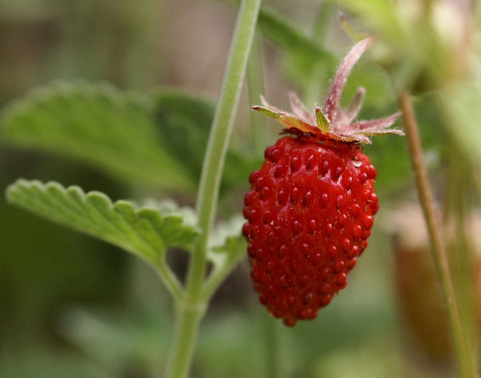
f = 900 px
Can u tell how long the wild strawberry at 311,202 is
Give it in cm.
2.3
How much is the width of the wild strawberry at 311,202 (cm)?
1.0
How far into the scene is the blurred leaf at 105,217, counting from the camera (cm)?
7.5
